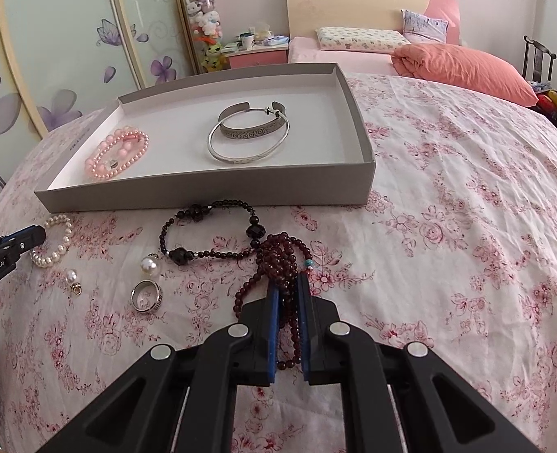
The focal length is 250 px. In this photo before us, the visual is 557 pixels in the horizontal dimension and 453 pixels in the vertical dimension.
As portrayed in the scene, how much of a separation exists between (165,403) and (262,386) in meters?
0.03

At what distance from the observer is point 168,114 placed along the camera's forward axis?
0.28 m

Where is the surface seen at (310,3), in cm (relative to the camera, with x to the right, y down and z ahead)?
(22.5, -168.7, 134.8)

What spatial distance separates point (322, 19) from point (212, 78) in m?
1.87

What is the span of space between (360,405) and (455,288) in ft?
0.34

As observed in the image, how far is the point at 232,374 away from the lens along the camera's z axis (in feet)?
0.21

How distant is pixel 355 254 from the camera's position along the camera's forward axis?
136 mm

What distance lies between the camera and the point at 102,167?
210mm

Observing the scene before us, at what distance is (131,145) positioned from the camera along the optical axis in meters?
0.23

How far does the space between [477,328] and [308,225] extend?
120 mm

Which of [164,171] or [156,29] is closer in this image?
[164,171]

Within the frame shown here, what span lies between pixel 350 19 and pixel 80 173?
208.8 cm

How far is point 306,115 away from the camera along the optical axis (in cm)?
23.1

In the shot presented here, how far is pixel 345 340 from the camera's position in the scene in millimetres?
73

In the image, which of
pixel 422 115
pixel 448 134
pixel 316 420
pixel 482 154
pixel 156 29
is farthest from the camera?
pixel 156 29

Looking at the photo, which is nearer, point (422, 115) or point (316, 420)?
point (316, 420)

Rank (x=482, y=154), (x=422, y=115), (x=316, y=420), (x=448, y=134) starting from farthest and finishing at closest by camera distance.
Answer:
1. (x=422, y=115)
2. (x=448, y=134)
3. (x=482, y=154)
4. (x=316, y=420)

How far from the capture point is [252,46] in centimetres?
152.9

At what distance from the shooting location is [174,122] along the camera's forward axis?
0.850 feet

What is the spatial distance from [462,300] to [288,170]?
0.404ft

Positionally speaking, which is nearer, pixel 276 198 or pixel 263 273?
pixel 263 273

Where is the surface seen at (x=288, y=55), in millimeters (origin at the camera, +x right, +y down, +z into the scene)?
(58, -1230, 1519)

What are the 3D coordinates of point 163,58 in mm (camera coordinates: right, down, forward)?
(-851, -1201, 1391)
